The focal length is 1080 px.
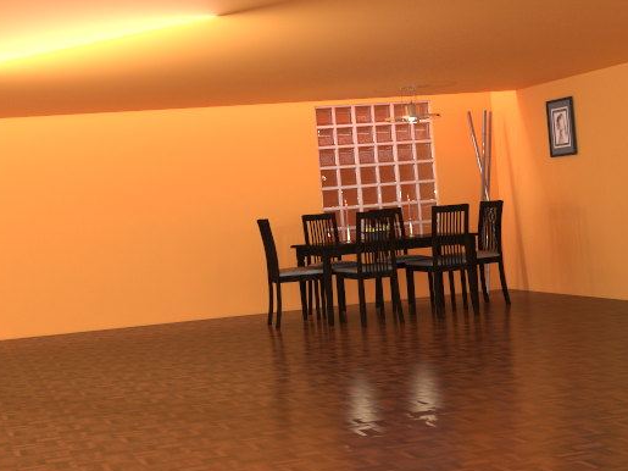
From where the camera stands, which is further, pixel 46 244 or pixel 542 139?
pixel 542 139

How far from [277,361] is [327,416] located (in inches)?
67.1

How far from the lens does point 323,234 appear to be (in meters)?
8.77

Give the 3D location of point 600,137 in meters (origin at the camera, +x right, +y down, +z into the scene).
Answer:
(2.14, -0.74, 8.36)

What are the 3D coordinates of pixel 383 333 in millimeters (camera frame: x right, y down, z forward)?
(447, 639, 7196)

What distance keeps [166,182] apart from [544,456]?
5.67 m

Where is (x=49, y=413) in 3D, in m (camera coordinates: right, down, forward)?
(-1.24, 0.83, 5.01)

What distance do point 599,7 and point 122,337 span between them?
14.1 ft

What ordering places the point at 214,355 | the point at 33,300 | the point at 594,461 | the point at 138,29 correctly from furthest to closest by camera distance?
the point at 33,300
the point at 214,355
the point at 138,29
the point at 594,461

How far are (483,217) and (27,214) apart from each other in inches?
143

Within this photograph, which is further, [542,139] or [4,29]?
[542,139]

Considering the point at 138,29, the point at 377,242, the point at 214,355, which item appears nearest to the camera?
the point at 138,29

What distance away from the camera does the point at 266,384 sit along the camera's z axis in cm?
543

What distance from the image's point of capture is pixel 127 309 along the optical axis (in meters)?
8.74

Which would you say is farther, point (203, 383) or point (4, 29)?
point (203, 383)

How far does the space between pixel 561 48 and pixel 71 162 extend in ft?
13.0

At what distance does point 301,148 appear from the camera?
9235 millimetres

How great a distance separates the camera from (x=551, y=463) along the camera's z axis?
3567 mm

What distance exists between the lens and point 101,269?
28.4ft

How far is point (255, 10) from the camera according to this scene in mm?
4536

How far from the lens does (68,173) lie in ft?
28.1

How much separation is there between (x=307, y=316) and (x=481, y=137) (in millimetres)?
2458

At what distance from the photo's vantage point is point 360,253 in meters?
7.67
